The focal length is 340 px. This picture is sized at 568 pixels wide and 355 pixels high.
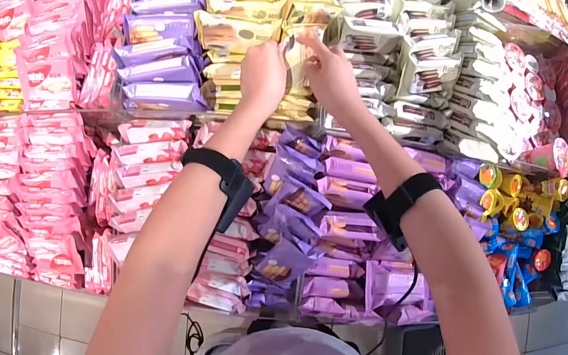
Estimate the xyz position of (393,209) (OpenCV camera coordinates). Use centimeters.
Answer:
(10.8, 3.0, 32.2)

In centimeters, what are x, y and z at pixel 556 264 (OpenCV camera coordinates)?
(64.5, 17.9, 58.5)

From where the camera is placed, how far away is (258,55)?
406mm

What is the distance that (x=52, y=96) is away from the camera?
0.425 meters

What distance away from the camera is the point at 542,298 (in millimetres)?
576

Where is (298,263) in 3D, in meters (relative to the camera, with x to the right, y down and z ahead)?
(0.022, 0.126, 0.491)

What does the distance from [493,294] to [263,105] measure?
306mm

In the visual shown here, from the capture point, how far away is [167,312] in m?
0.243

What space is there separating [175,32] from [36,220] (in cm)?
36.2

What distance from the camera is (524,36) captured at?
59.9 centimetres

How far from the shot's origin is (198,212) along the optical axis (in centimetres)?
29.8

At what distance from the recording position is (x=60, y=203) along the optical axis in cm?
44.3

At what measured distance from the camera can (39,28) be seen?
388mm

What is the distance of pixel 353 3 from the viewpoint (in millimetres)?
476

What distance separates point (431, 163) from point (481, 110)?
210 millimetres

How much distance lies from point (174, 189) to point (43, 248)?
0.343 m
